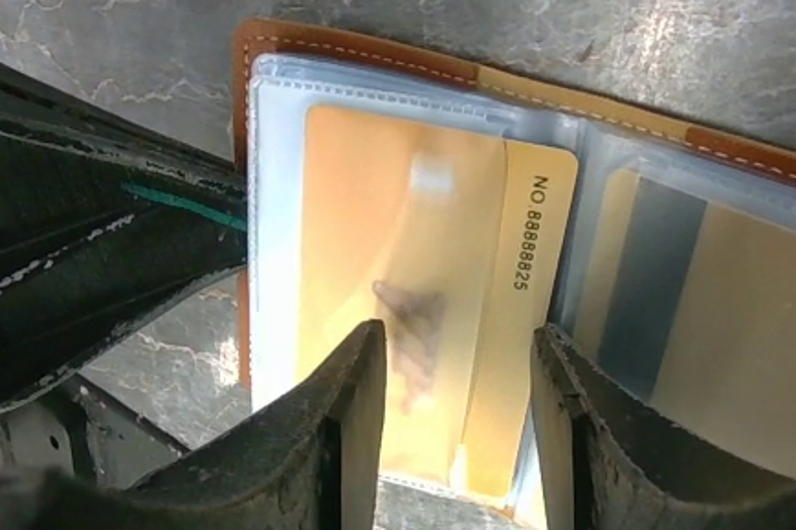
Prompt: If I put my fingers on the right side of the gold credit card at pixel x=435, y=226, from the camera's view, are they between the gold credit card at pixel x=435, y=226 and the thin credit card at pixel x=769, y=336?
Response: Yes

Prompt: If the gold credit card at pixel x=435, y=226 were moved slightly rightward in the frame, would it get farther from the thin credit card at pixel x=769, y=336 in the image?
Response: No

Prompt: Counting pixel rows from the top of the image, which of the thin credit card at pixel x=769, y=336 or the gold credit card at pixel x=435, y=226 has the higher row index?
Response: The thin credit card

